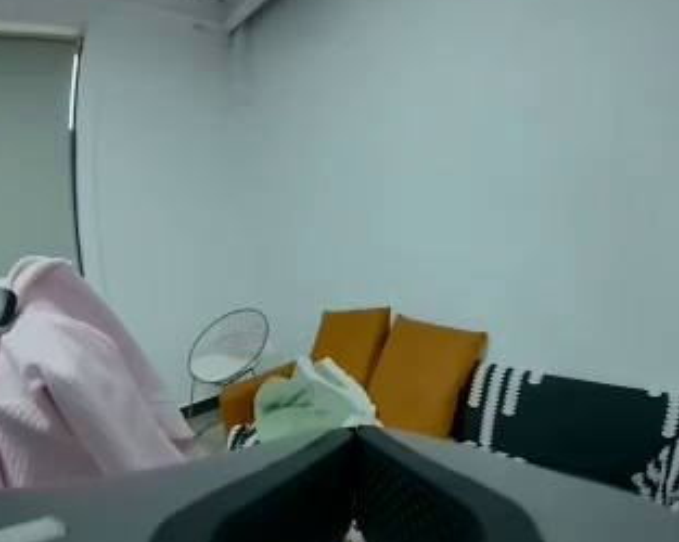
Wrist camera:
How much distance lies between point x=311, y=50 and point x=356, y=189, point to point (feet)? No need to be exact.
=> 3 feet
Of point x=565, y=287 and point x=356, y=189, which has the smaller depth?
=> point x=565, y=287
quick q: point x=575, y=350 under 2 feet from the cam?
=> no
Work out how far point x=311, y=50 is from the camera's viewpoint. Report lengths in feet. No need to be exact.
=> 6 feet
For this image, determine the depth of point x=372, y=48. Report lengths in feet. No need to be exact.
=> 5 feet
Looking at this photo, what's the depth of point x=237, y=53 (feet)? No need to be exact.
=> 8 feet
